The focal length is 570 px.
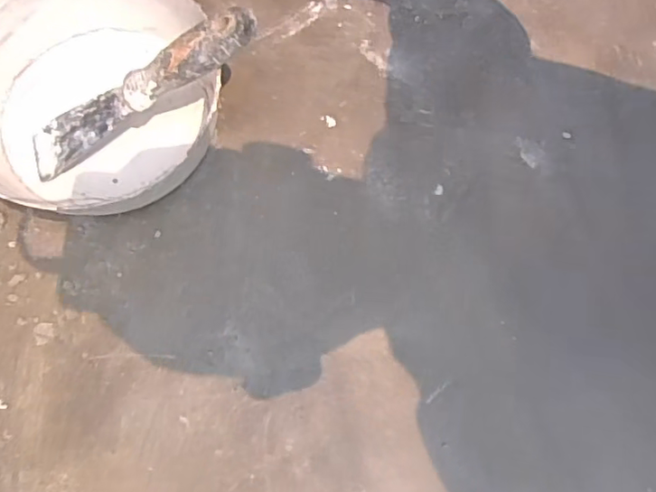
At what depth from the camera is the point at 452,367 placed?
0.40 meters

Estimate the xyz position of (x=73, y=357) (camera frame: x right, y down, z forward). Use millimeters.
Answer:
(-175, 76, 402)

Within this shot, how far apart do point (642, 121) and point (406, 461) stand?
1.079 ft

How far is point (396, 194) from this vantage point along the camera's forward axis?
440 millimetres

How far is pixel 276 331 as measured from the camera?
41.0 cm

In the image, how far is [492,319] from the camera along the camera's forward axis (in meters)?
0.41

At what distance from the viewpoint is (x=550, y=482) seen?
1.253 ft

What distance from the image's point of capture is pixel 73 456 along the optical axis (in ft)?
1.26

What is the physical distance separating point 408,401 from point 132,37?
0.36 m

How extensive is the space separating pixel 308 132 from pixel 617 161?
0.818 feet

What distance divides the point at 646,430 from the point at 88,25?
1.691ft

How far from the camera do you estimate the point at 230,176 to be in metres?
0.44

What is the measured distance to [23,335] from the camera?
405mm

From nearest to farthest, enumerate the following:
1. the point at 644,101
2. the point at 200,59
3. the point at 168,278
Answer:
the point at 200,59 < the point at 168,278 < the point at 644,101

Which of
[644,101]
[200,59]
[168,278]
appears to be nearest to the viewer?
[200,59]

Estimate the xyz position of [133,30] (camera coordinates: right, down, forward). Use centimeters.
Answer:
(-16.0, -17.8, 46.2)

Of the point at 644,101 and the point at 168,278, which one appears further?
the point at 644,101

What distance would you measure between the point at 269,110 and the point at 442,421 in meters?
0.27

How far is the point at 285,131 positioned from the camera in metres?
0.45

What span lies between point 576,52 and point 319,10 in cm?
22.6

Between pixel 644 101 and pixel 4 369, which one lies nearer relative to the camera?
pixel 4 369

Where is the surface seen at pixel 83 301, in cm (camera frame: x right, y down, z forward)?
(-17.3, 3.9, 41.3)

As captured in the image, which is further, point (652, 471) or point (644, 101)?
point (644, 101)
